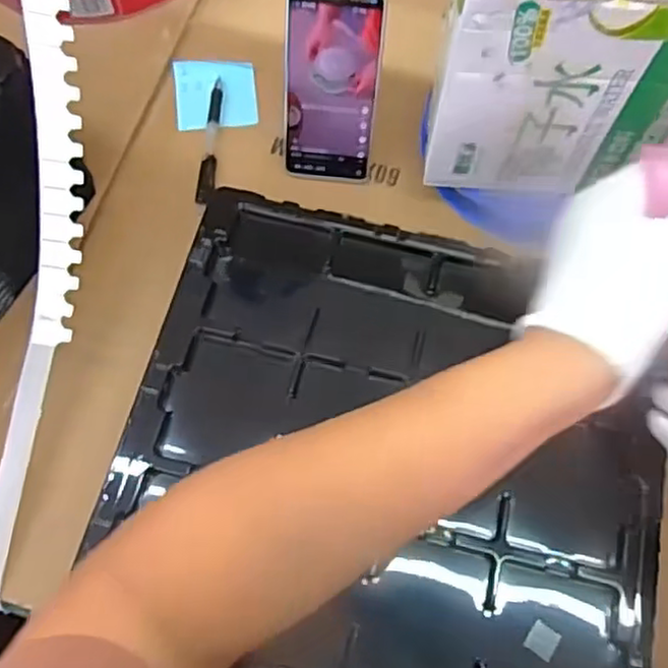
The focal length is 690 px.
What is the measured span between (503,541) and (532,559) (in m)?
0.02

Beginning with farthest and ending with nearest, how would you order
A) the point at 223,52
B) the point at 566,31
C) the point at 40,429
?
the point at 223,52
the point at 40,429
the point at 566,31

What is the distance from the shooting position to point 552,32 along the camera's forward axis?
42.4cm

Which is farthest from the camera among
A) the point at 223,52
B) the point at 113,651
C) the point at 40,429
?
the point at 223,52

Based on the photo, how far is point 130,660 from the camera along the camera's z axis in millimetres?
285

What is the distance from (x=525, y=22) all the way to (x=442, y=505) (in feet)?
0.96

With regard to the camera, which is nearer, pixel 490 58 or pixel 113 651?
pixel 113 651

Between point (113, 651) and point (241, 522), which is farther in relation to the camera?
point (241, 522)

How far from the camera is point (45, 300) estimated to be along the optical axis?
533mm

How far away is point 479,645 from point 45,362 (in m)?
0.37

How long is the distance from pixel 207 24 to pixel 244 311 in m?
0.34

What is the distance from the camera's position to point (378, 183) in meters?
0.63

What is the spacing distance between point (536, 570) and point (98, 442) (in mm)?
349

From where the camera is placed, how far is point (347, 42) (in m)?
0.55

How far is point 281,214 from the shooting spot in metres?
0.55

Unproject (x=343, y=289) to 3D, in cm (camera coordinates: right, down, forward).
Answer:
(0.7, -3.4, 52.8)

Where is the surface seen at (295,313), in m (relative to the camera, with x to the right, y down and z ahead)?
(-0.029, -0.016, 0.526)

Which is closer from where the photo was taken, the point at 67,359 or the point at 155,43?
the point at 67,359

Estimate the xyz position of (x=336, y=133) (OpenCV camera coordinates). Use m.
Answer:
(0.002, -0.175, 0.601)

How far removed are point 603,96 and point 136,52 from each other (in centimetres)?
45.2

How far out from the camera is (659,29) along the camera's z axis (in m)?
0.41

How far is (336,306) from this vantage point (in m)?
0.53

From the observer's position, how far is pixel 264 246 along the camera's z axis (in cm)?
54.2
